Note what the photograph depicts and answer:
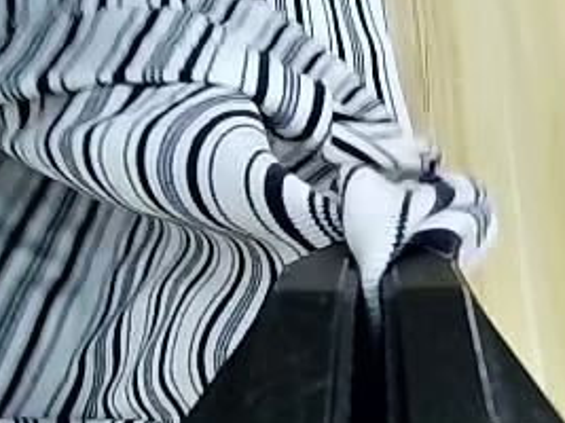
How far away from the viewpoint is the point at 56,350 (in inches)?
7.86

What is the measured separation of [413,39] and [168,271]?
0.19m

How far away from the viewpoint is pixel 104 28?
0.21 m

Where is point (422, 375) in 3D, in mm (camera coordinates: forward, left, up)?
(63, -14, -16)

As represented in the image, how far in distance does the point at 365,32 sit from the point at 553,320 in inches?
6.39

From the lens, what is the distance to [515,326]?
27.2 centimetres

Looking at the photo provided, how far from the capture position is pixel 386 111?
0.29 metres

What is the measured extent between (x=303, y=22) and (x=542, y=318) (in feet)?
0.57

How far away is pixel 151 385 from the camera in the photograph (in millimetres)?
197

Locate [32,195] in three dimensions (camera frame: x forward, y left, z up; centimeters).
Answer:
(21.7, 7.7, 0.5)

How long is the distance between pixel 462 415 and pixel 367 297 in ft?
0.07

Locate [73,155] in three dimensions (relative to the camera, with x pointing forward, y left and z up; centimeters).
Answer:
(18.6, 5.6, 1.5)

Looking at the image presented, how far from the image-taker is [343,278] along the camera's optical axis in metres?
0.08

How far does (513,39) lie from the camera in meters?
0.35

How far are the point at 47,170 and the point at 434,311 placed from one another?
15.2cm

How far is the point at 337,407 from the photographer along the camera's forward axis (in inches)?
2.42

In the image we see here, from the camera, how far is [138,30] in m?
0.21

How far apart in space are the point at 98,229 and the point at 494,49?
237mm
